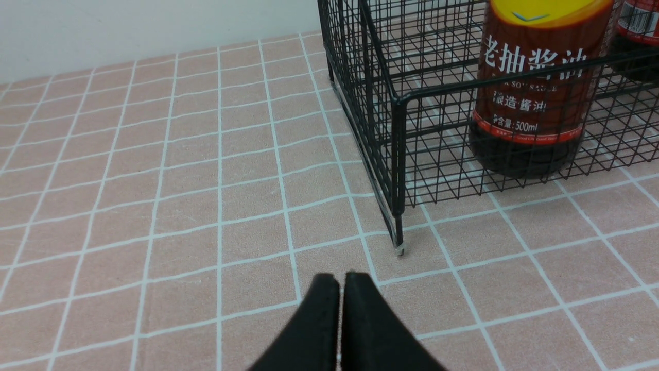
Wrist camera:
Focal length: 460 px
Question: need distance point <309, 146> to point <324, 192>
a. 6.5 centimetres
b. 3.0 centimetres
c. 1.4 centimetres
Answer: a

Question: Out of point <324, 192> and point <261, 23>, which one is the farther away?
a. point <324, 192>
b. point <261, 23>
Answer: b

Question: Does point <309, 146> or point <337, 260> sit farther from the camera?
a. point <337, 260>
b. point <309, 146>
Answer: b

